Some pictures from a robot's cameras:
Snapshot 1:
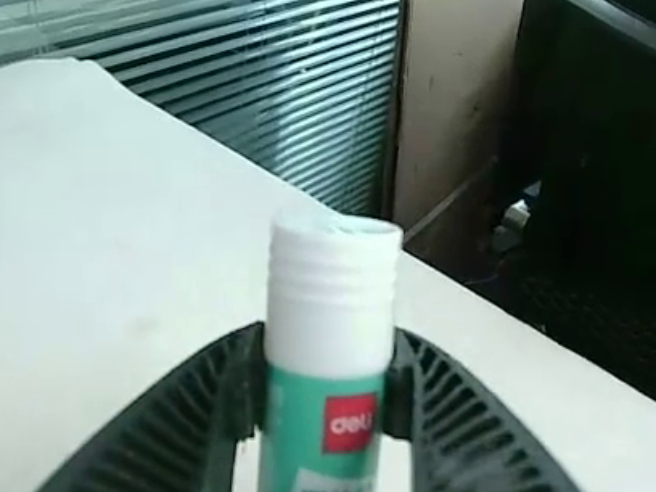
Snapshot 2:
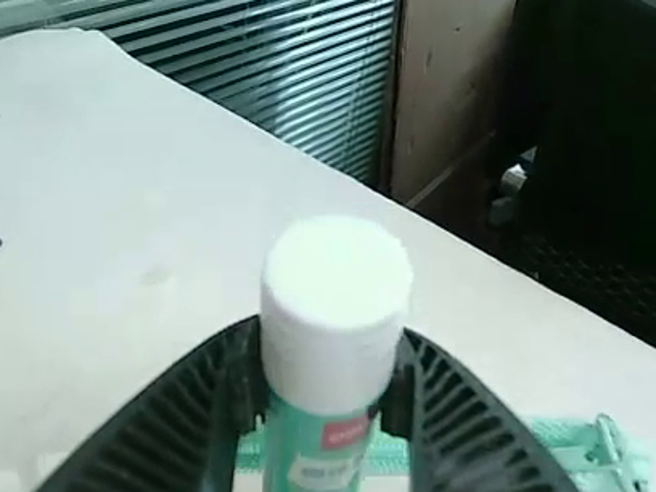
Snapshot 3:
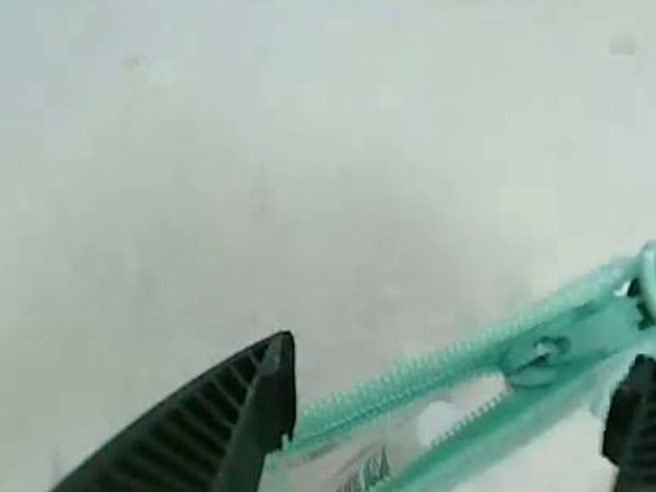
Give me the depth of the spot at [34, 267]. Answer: 39.0 cm
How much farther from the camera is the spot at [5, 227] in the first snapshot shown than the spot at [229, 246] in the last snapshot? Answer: 14.5 cm
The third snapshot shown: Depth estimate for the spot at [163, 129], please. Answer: 41.1 cm
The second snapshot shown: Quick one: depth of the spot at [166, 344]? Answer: 42.3 cm
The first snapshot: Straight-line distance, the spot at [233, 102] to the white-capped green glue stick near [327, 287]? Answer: 95.5 cm
